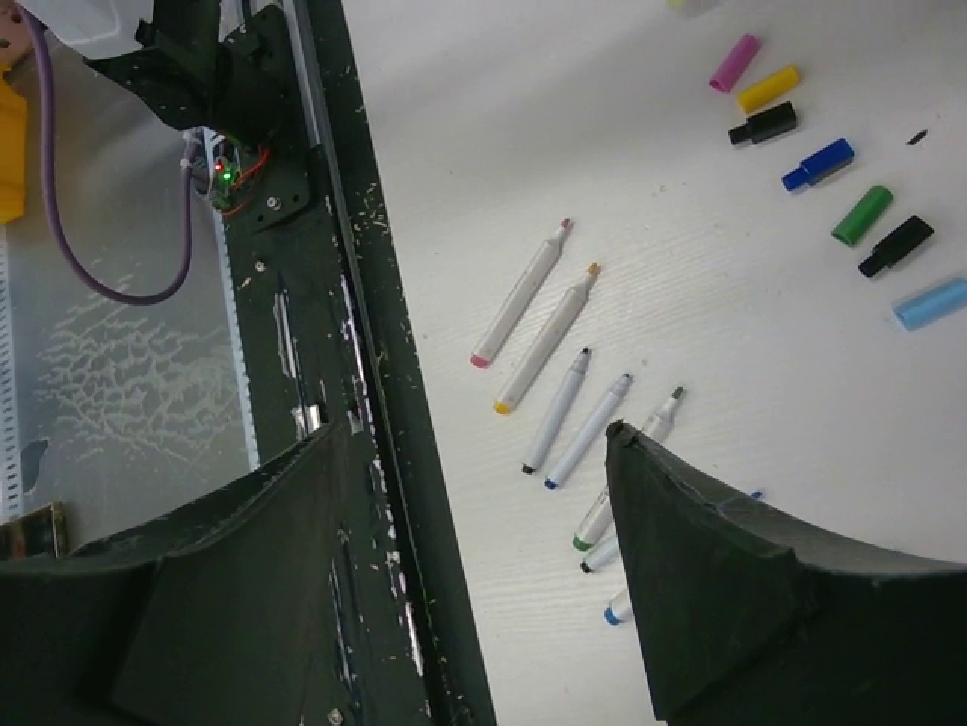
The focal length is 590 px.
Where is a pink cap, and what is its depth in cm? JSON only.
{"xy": [736, 61], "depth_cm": 33.5}
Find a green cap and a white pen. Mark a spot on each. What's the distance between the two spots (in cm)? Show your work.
Green cap: pixel (874, 203), depth ≈ 29.8 cm
White pen: pixel (549, 253), depth ≈ 37.5 cm
Offset in the image plane ≈ 15.8 cm
Depth offset = 37.5 - 29.8 = 7.7 cm
Total distance = √(offset in the image plane² + depth offset²) = √(15.8² + 7.7²) = 17.6 cm
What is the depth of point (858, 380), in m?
0.299
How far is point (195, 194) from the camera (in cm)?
54.5
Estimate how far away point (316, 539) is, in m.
0.118
